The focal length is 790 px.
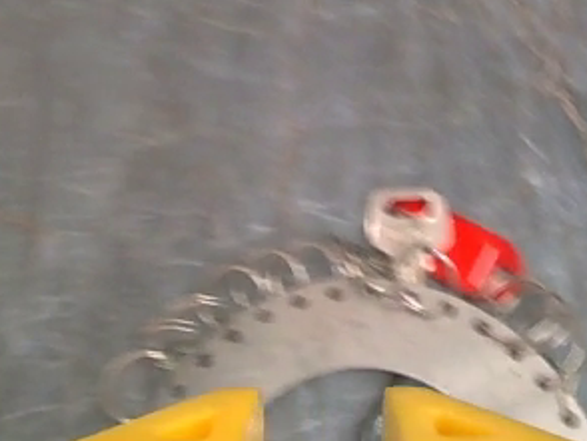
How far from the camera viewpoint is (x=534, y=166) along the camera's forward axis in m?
0.257

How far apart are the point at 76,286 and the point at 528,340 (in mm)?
143

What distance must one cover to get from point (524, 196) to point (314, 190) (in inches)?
2.69

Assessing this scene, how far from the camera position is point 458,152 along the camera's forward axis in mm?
260

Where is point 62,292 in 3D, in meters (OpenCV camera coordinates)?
(-0.074, 0.023, 0.259)

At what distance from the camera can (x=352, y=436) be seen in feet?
0.784

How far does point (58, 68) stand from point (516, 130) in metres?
0.163

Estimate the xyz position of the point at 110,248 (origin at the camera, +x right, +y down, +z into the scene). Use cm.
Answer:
(-6.0, 0.9, 26.1)

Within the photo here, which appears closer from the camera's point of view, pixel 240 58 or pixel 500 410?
pixel 500 410

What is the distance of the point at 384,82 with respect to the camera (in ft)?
0.886

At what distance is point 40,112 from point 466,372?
16.8cm

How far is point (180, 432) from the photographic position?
3.28 inches

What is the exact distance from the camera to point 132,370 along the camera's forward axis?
9.83 inches

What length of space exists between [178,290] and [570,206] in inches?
5.06

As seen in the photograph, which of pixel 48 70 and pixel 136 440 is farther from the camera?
pixel 48 70

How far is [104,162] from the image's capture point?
0.270m

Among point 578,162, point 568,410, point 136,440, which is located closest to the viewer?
point 136,440

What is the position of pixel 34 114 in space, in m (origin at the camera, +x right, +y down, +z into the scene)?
(-0.092, -0.038, 0.278)

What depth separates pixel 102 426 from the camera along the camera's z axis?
24.6cm

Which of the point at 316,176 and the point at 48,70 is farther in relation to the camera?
the point at 48,70

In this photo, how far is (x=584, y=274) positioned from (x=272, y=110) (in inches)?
4.52

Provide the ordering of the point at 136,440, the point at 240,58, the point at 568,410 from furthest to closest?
the point at 240,58
the point at 568,410
the point at 136,440

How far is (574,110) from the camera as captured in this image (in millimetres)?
261
